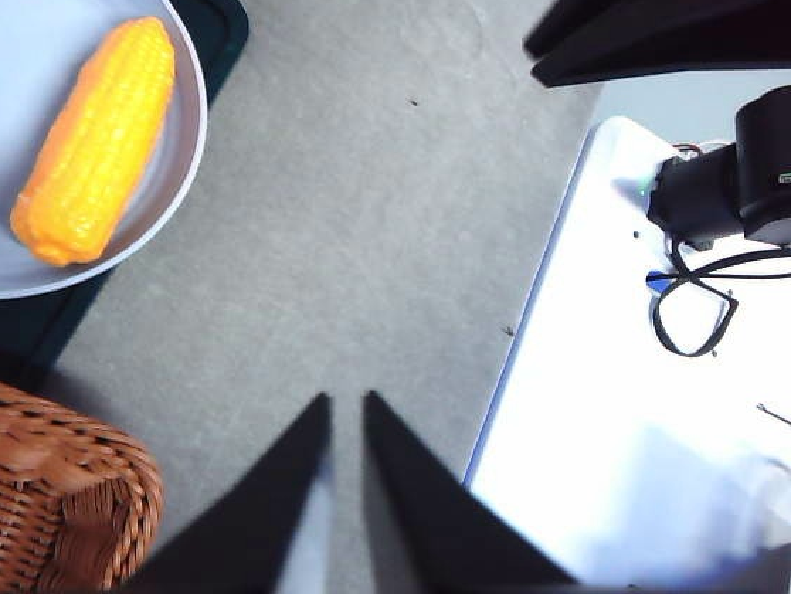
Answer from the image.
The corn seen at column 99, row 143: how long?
approx. 14.0 centimetres
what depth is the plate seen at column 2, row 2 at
approx. 34.8 centimetres
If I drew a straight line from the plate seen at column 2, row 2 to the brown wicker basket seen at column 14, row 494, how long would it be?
approx. 25.4 centimetres
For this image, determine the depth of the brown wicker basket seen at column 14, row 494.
approx. 30.3 centimetres
